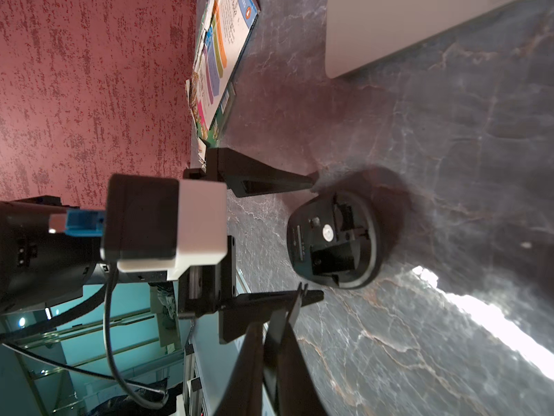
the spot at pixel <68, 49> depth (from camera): 469 mm
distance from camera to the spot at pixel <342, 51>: 158 mm
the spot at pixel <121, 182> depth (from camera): 87 mm
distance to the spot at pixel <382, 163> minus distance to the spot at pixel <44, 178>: -399 mm
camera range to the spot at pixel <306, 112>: 210 mm
